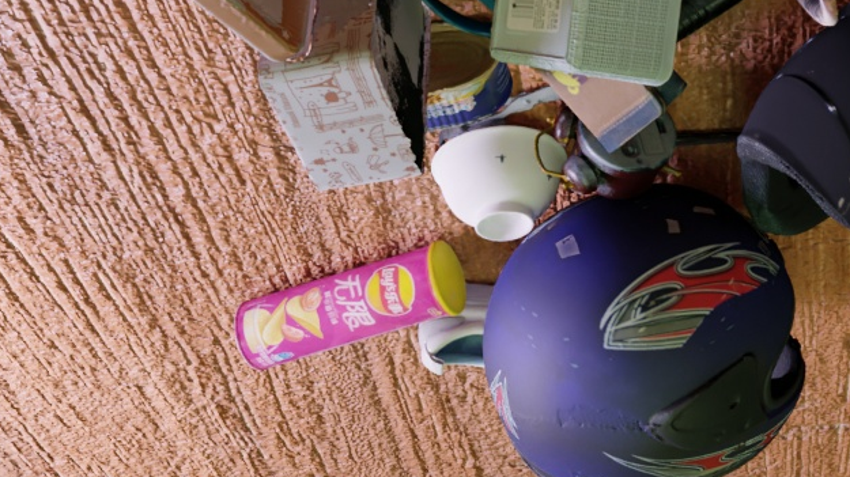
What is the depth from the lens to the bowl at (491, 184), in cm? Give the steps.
Edges: (430, 163), (564, 163)
Actual span across the line of sight ≈ 11.5 cm
Span in the image = 564 - 430 = 134 px
Focal length ≈ 1250 px
Depth = focal length · actual span / span in the image = 1250 · 11.5 / 134 = 107.3 cm
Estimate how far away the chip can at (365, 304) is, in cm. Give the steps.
Edges: (238, 344), (463, 272)
Actual span across the line of sight ≈ 22.3 cm
Span in the image = √((463 - 238)² + (344 - 272)²) = 236 px
Depth = focal length · actual span / span in the image = 1250 · 22.3 / 236 = 118.1 cm
